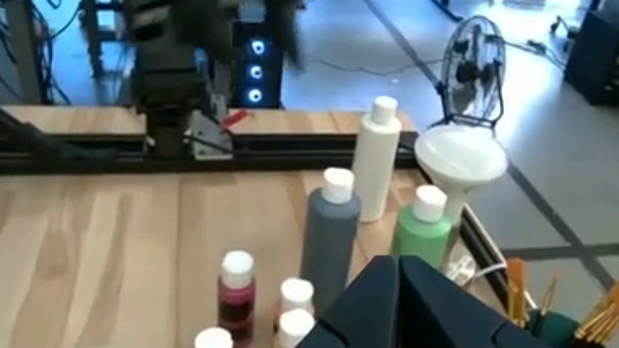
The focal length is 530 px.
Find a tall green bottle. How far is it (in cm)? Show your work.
Position in the image: (423, 226)
Opposite edges: (398, 215), (451, 232)
Apparent size = √((451 - 398)² + (232 - 215)²) = 56 px
Real size ≈ 4.9 cm
Depth = focal length × real size / apparent size = 530 × 4.9 / 56 = 46.4 cm
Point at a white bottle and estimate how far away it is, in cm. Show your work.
Position in the image: (380, 124)
Opposite edges: (354, 155), (394, 162)
Apparent size = √((394 - 354)² + (162 - 155)²) = 41 px
Real size ≈ 4.9 cm
Depth = focal length × real size / apparent size = 530 × 4.9 / 41 = 63.3 cm
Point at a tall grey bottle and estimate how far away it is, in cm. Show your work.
Position in the image: (333, 204)
Opposite edges: (305, 238), (353, 245)
Apparent size = √((353 - 305)² + (245 - 238)²) = 49 px
Real size ≈ 4.5 cm
Depth = focal length × real size / apparent size = 530 × 4.5 / 49 = 48.7 cm
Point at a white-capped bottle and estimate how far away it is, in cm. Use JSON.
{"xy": [298, 319], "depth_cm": 41.0}
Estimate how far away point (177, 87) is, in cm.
63.9
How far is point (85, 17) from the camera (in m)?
2.58
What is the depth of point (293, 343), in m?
0.41
